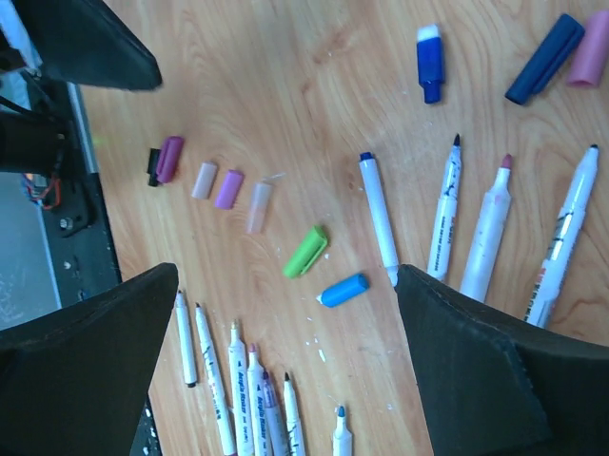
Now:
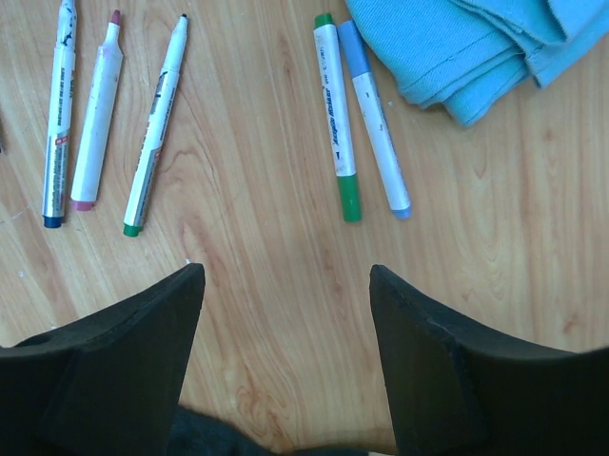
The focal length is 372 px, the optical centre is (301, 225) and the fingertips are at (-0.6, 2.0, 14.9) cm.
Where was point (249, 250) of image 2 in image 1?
out of view
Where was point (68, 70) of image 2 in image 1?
[449, 218]
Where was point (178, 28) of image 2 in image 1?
[586, 163]
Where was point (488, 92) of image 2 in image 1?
out of view
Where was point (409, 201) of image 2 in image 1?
out of view
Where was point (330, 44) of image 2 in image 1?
out of view
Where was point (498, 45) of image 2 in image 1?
out of view
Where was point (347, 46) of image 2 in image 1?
out of view
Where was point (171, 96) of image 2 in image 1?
[575, 239]
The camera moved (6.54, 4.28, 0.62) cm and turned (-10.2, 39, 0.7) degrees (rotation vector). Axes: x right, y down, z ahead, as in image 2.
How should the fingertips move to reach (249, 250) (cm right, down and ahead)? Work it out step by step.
Match in image 1: out of view, so can't triangulate
Depth by eye ~ 24.2 cm
Right of the camera = (x - centre x) * depth / focal length = (249 - 301) * 24.2 / 372 = -3.4 cm
Down from the camera = (y - centre y) * depth / focal length = (250 - 225) * 24.2 / 372 = 1.6 cm
From the fingertips = (right, down, depth) - fingertips = (-3.4, 1.6, 24.2) - (-0.6, 2.0, 14.9) = (-2.8, -0.4, 9.3) cm
Would closing now pinch that exact spot? no
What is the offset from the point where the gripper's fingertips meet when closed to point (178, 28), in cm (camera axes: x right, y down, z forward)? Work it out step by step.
Match in image 1: (586, 163)
Lens distortion: small
With the camera's turn undone = (586, 163) rotated by (10.2, -39, -0.7) degrees = (294, 109)
Disparity in x = 294 - 178 = 116 px
Pixels from centre = 294 - 301 = -7 px
Depth = (focal length * move right - pixels from centre * move ahead) / disparity = (372 * 6.54 - (-7) * 0.62) / 116 = (2432.88 - (-4.34)) / 116 = 2437.22 / 116 = 21.0 cm
Right of the camera ~ -7.0 cm
Down from the camera ~ -11.3 cm
From the fingertips = (right, down, depth) - fingertips = (-7.0, -11.3, 21.0) - (-0.6, 2.0, 14.9) = (-6.4, -13.3, 6.1) cm
Would closing now pinch that exact spot? no
